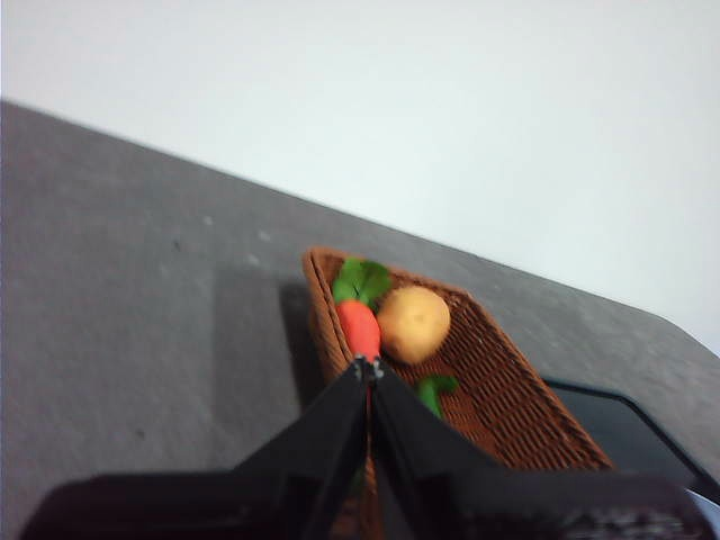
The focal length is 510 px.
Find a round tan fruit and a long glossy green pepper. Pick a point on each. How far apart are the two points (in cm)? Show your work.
Round tan fruit: at (413, 317), depth ≈ 41.9 cm
Long glossy green pepper: at (429, 387), depth ≈ 40.0 cm
Difference across the image ≈ 5.4 cm
Depth difference = 41.9 − 40.0 = 1.9 cm
Total distance = √(difference across the image² + depth difference²) = √(5.4² + 1.9²) = 5.7 cm
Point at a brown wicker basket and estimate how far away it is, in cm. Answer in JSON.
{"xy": [503, 407], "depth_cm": 42.1}
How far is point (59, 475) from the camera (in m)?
0.241
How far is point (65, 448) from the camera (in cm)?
25.4
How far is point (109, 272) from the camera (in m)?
0.399
